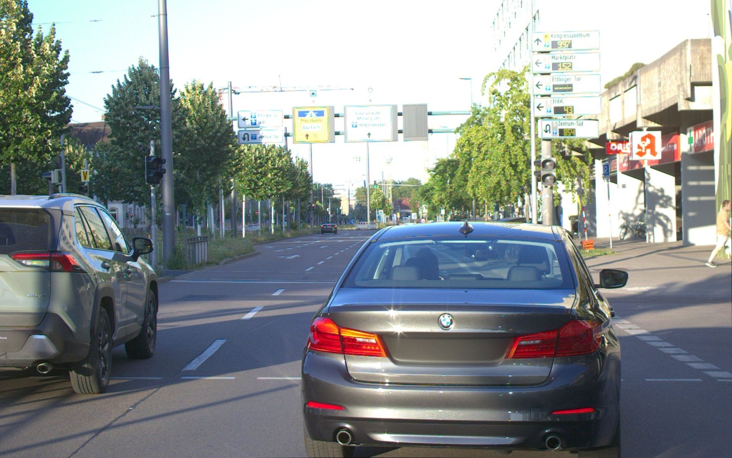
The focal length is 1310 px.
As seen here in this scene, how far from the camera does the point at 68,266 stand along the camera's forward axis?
32.6 ft

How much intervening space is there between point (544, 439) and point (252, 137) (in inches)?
2458

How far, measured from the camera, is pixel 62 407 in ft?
33.9

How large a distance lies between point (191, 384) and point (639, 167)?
50.5 meters

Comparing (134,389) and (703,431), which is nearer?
(703,431)

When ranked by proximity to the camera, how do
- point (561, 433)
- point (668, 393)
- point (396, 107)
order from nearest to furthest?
point (561, 433) < point (668, 393) < point (396, 107)

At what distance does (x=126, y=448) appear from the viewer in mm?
8602

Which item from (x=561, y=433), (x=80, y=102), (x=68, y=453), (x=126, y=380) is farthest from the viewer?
(x=80, y=102)

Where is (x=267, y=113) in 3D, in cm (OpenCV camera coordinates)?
(-501, -577, 6832)

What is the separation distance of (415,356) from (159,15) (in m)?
32.2

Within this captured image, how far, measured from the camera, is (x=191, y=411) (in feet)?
33.2

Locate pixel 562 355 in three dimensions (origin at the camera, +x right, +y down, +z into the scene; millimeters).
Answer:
(1004, 657, 6601)

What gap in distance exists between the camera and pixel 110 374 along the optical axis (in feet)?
35.0

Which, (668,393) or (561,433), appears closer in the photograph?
(561,433)

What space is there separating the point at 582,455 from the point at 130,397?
17.4 feet

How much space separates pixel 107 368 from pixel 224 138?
45.0m

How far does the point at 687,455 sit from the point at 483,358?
2392 millimetres

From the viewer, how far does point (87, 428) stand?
926 centimetres

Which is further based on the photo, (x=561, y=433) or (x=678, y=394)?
(x=678, y=394)

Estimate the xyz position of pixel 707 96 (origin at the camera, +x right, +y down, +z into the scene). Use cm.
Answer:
(1081, -398, 4112)

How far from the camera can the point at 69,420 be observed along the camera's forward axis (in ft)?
31.5

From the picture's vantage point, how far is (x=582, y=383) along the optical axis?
654cm

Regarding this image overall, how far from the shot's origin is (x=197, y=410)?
10261 millimetres
